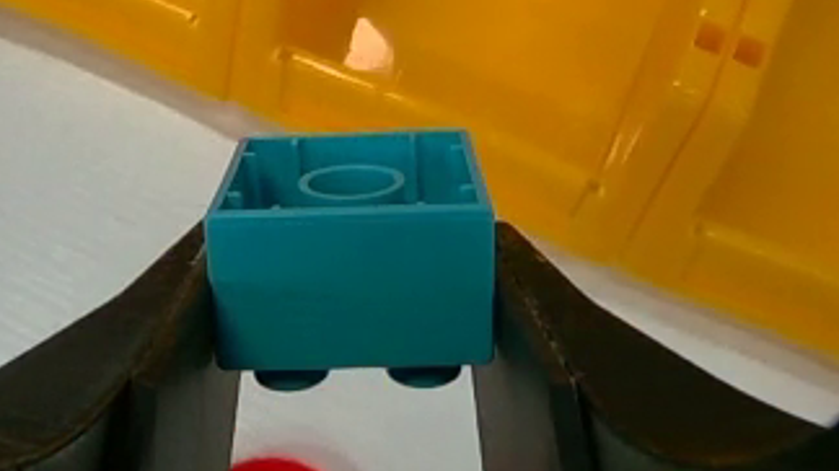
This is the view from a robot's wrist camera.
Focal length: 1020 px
required jaw opening for the teal-blue brick @ (x=348, y=241) - 3 cm
